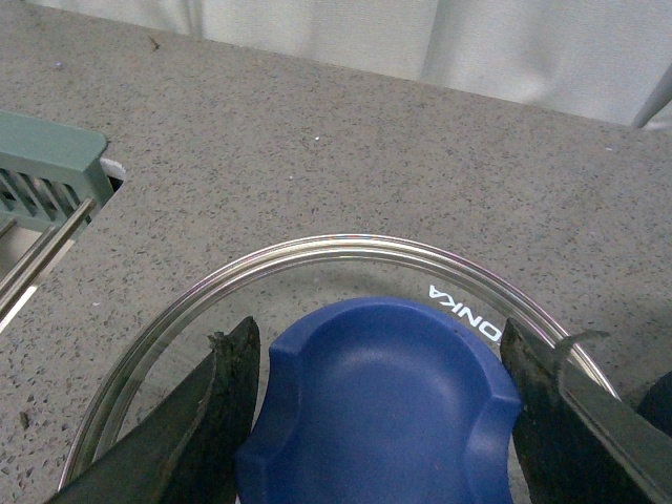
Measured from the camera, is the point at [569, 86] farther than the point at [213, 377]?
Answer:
yep
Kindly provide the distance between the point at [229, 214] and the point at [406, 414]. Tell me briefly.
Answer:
Just about 0.187 m.
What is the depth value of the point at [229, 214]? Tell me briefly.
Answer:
About 0.247 m from the camera.
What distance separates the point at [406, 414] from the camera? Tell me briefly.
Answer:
About 0.088 m.
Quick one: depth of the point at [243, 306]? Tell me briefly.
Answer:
Estimated at 0.210 m.
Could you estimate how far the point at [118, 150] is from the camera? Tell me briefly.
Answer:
Roughly 0.275 m.
